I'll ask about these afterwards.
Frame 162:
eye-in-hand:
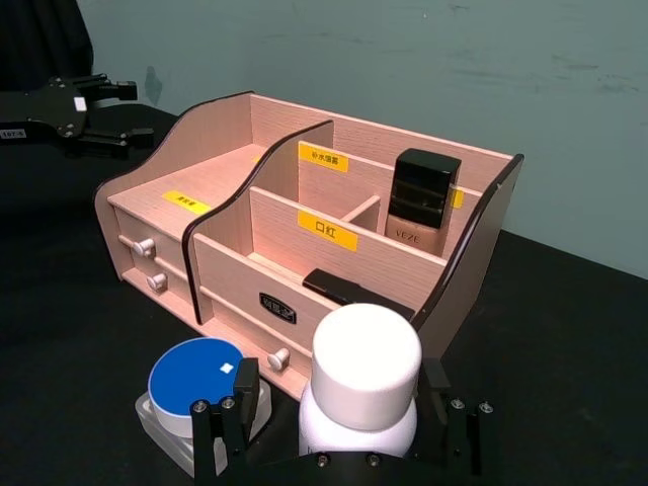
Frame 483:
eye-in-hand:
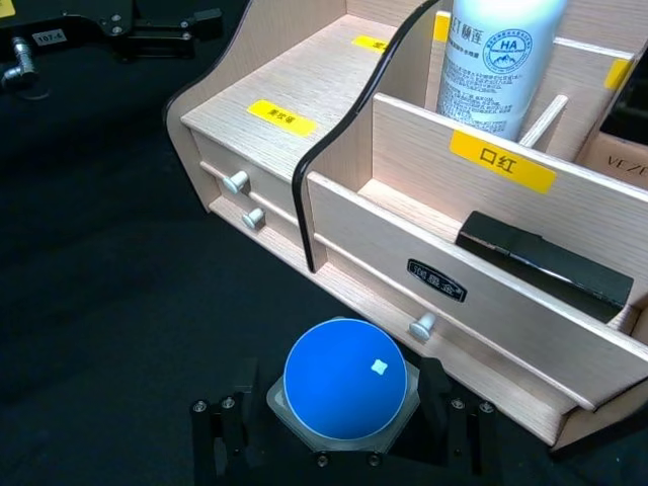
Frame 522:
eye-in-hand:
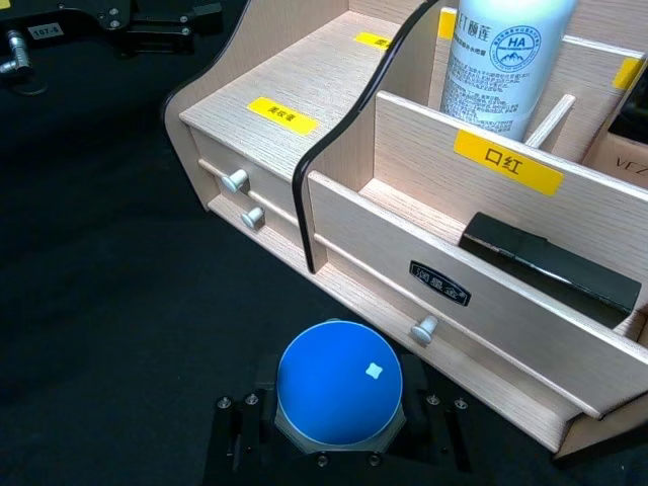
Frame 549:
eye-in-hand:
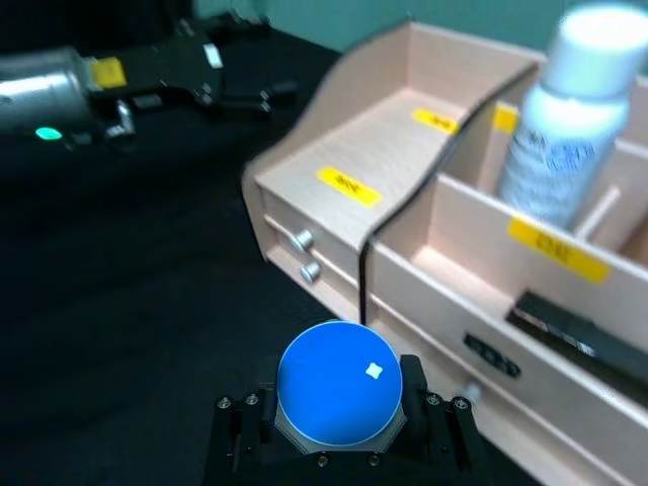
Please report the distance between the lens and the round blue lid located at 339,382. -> 15.4 centimeters
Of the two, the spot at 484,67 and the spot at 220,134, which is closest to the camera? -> the spot at 484,67
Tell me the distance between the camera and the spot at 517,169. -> 20.1 centimeters
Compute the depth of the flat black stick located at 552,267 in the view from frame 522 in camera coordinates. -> 18.2 centimeters
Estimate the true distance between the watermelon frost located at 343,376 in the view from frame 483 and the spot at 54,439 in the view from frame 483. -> 17.7 centimeters
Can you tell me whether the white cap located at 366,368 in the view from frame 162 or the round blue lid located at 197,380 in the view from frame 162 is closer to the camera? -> the white cap
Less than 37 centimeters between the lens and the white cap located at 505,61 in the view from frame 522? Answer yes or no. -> yes
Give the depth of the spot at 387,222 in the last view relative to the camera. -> 22.4 centimeters
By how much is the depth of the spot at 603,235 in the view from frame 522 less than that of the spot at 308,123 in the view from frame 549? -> 12.4 centimeters
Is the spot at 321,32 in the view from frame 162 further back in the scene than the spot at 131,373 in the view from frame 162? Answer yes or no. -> yes
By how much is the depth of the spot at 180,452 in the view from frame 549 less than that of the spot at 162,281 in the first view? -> 9.7 centimeters
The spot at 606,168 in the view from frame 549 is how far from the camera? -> 21.9 centimeters
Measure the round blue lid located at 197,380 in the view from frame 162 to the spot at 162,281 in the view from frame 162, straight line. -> 14.6 centimeters
